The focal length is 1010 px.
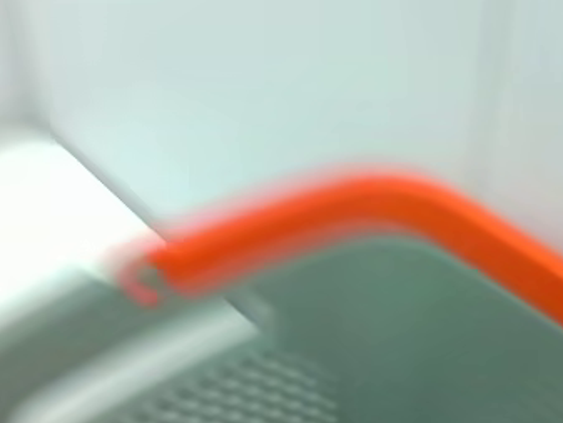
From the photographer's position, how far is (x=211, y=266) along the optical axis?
0.39 metres

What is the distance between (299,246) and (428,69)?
0.09m

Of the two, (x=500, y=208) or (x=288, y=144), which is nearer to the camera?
(x=500, y=208)

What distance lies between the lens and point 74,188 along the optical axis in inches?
26.27

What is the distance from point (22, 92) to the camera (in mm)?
729

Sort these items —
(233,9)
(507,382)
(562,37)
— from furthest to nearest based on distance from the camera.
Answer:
1. (233,9)
2. (507,382)
3. (562,37)

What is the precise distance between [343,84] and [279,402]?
144 mm

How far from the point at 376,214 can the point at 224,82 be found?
0.15 metres

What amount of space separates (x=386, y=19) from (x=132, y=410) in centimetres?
18.2

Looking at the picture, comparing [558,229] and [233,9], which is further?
[233,9]

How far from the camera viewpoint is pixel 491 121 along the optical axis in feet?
1.24

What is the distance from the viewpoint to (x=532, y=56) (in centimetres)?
34.9

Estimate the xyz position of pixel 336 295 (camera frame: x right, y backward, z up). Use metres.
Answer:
(0.024, -0.436, -0.036)

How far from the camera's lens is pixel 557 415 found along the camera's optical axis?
1.258 ft

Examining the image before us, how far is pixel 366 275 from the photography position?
42.6 centimetres

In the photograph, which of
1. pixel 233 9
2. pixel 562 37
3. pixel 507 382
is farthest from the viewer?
pixel 233 9

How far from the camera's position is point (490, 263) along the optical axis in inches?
14.91

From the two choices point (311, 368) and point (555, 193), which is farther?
point (311, 368)

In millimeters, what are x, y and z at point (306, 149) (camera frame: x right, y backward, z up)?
(12, -484, 29)

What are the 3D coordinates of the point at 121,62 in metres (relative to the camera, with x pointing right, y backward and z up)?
(-0.091, -0.599, 0.085)

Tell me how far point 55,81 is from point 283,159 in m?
0.23

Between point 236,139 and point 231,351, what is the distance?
15.3cm

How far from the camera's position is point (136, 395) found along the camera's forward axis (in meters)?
0.39
